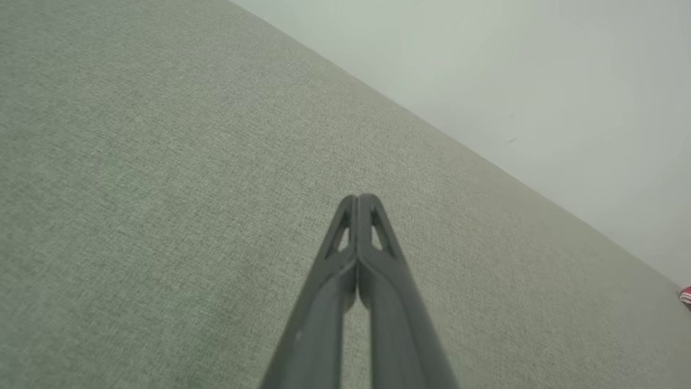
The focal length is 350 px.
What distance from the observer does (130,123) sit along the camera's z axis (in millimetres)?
213

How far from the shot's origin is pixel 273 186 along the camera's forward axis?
0.755ft

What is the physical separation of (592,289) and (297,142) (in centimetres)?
33.1

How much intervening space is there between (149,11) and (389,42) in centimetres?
37.7

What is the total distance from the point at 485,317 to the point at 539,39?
49.6 cm

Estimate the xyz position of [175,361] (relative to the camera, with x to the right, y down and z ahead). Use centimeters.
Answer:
(-7.2, 7.0, 14.6)

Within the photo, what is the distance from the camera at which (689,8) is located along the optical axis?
47.9cm

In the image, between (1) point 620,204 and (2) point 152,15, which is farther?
(1) point 620,204

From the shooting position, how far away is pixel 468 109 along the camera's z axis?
0.623 m

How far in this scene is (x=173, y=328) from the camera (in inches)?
6.04

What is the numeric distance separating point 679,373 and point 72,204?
533 mm

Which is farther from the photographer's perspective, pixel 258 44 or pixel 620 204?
pixel 620 204

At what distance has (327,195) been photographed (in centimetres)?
24.7

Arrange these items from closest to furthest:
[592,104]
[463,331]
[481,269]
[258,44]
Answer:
[463,331] → [481,269] → [258,44] → [592,104]

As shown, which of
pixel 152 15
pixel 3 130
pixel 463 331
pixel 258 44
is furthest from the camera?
pixel 258 44

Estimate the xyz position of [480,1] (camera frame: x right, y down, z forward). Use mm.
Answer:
(209, -298, 528)

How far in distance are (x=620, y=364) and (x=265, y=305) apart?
0.310 meters

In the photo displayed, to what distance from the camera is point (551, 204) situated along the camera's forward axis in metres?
0.488

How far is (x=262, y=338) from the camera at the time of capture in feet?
0.553

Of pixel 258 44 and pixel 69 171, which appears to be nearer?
pixel 69 171

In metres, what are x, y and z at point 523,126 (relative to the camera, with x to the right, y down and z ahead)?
(0.324, -0.124, 0.623)

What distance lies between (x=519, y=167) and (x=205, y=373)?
2.188ft

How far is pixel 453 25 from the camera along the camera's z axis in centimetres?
55.2
